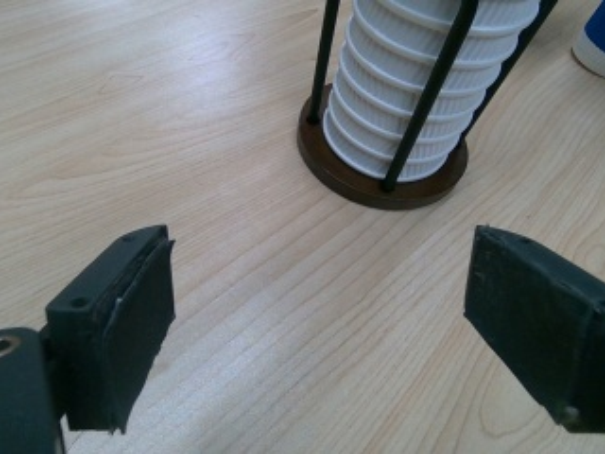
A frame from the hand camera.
### Roughly how far is the point at (239, 157) from the holder seen at (382, 178) in the actual scene? I need it in mm. Roughly is fine. Return JSON.
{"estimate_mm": 84}

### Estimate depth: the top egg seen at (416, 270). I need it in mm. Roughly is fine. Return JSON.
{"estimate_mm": null}

